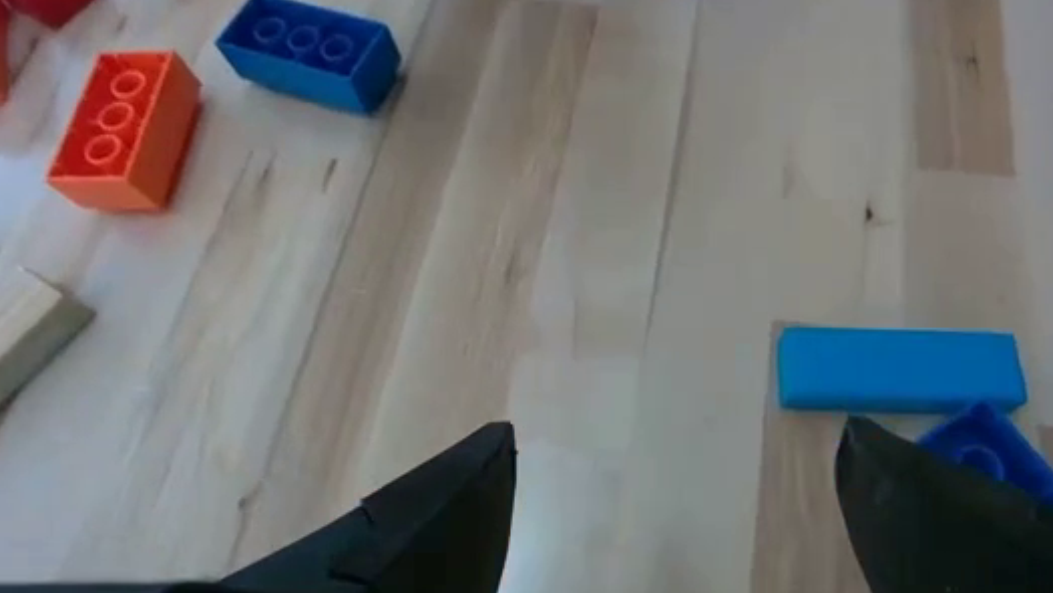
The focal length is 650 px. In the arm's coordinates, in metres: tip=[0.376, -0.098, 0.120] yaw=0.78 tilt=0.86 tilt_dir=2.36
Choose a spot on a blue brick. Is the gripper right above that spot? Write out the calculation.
Blue brick: at (979, 443)
Where the gripper would land: (650, 569)
Offset right in the picture ≈ 0.098 m
Offset up in the picture ≈ 0.031 m
Picture right, in the arm's axes = (cos(yaw), sin(yaw)) = (cos(0.78), sin(0.78)) = (0.711, 0.703)
Picture up, in the arm's axes = (-sin(yaw), cos(yaw)) = (-0.703, 0.711)
Move = offset right × picture right + offset up × picture up = 0.098 × (0.711, 0.703) + 0.031 × (-0.703, 0.711) = (0.048, 0.091) m
Target = tip + move = (0.376, -0.098) + (0.048, 0.091) = (0.424, -0.007) m
Length of the move = √(0.048² + 0.091²) = 0.103 m
Lined up (within 0.02 m)? 0.103 ≥ 0.02, so no
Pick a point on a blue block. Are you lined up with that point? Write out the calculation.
Blue block: at (318, 53)
Where the gripper would land: (650, 569)
Offset right in the picture ≈ -0.133 m
Offset up in the picture ≈ 0.197 m
Picture right, in the arm's axes = (cos(yaw), sin(yaw)) = (cos(0.78), sin(0.78)) = (0.711, 0.703)
Picture up, in the arm's axes = (-sin(yaw), cos(yaw)) = (-0.703, 0.711)
Move = offset right × picture right + offset up × picture up = -0.133 × (0.711, 0.703) + 0.197 × (-0.703, 0.711) = (-0.233, 0.047) m
Target = tip + move = (0.376, -0.098) + (-0.233, 0.047) = (0.143, -0.051) m
Length of the move = √((-0.233)² + 0.047²) = 0.238 m
Lined up (within 0.02 m)? 0.238 ≥ 0.02, so no
